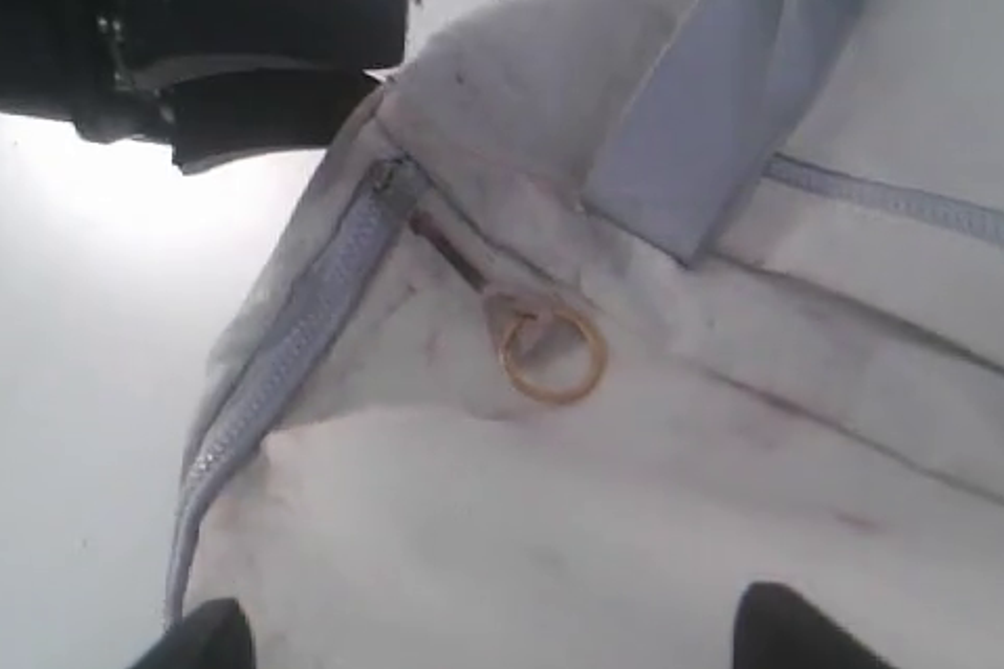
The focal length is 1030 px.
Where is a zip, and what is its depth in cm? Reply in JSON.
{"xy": [325, 296], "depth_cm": 31.1}
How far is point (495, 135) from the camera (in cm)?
30.1
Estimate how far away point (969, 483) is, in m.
0.227
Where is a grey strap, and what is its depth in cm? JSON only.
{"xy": [749, 57], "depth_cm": 27.5}
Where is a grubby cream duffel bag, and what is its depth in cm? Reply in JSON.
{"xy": [661, 475], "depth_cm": 27.1}
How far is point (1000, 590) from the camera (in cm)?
21.1
